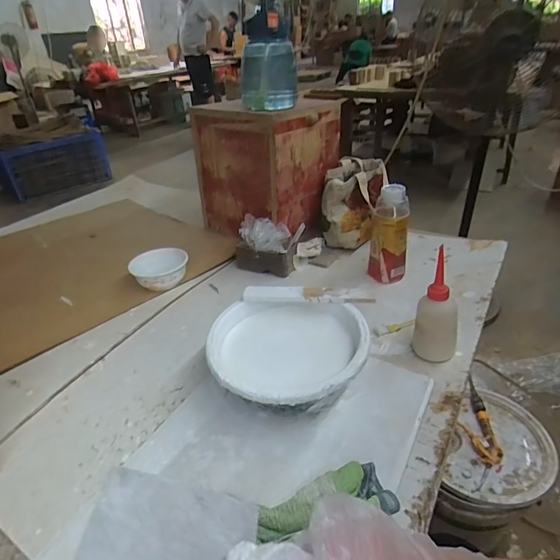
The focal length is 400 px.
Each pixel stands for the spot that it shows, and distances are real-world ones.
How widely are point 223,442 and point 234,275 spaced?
0.407 meters

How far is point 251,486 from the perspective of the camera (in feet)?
1.489

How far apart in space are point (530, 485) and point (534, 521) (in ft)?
0.993

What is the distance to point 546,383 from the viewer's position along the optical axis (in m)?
1.355

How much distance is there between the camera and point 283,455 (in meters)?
0.485

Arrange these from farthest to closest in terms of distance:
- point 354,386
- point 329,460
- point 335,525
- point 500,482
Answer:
point 500,482
point 354,386
point 329,460
point 335,525

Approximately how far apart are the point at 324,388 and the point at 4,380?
498 mm

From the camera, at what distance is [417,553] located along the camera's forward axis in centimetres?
25.9

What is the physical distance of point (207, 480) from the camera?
461 millimetres

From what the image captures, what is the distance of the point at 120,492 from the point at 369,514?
0.555 ft

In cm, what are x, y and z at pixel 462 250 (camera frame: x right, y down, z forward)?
(41.6, -6.8, 90.3)

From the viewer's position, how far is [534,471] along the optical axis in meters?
0.853

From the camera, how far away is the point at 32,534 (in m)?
0.434

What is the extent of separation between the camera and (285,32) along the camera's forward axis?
2.506 feet

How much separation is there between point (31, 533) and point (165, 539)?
288mm

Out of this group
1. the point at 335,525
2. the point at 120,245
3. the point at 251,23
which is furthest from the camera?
the point at 120,245

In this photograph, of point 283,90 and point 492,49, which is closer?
point 283,90

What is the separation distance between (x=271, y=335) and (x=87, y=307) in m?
0.386

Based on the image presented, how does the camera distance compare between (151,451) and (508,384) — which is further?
(508,384)

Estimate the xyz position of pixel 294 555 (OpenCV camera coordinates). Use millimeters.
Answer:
(9, 167, 240)

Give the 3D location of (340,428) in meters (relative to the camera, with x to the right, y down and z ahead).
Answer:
(0.077, 0.190, 0.507)

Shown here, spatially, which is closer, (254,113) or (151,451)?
(151,451)

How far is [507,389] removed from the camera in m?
1.297
